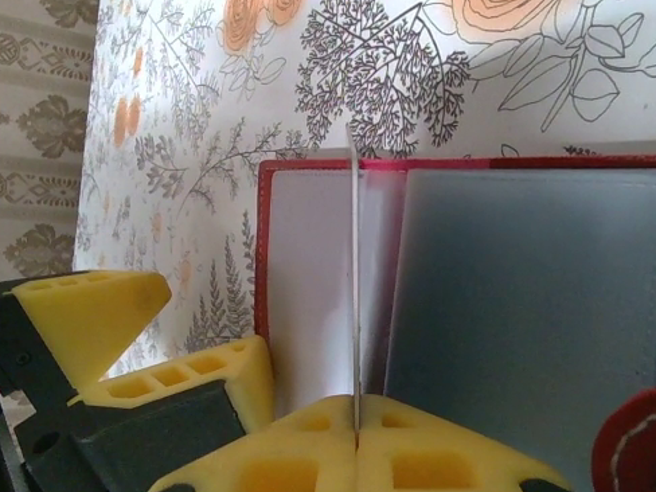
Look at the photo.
Q1. From the spot at (92, 118), how far is the open card holder at (534, 289)? Measure in meters. Tell me briefly.
A1. ~0.509 m

Q2. How far off is the spot at (186, 346) from whoever took this picture? Measure in meters. Tell me briefly.
A2. Roughly 0.265 m.

Q3. Does the camera see the open card holder at (534, 289) at a greater distance than the spot at (92, 118)?
A3. no

